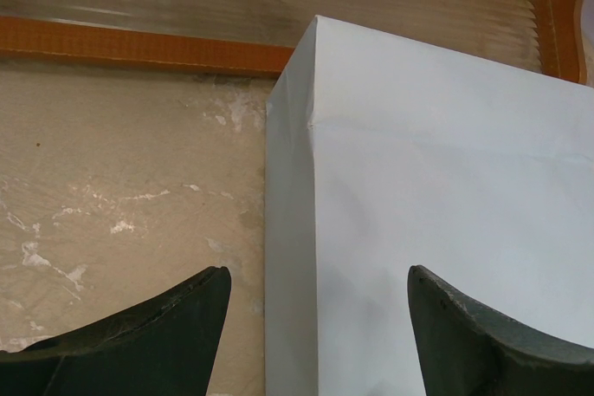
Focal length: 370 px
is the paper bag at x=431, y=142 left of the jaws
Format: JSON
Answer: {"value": false}
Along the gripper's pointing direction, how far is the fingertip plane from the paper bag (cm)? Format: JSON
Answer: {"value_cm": 8.1}
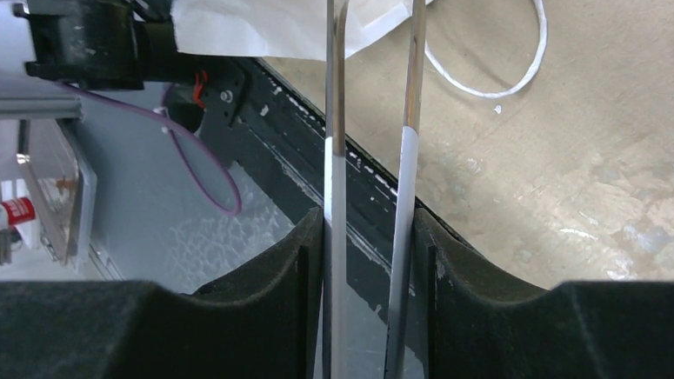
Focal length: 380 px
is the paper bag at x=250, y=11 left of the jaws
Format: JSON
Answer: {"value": true}
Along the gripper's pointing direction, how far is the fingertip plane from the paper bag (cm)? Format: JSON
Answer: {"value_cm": 15.0}
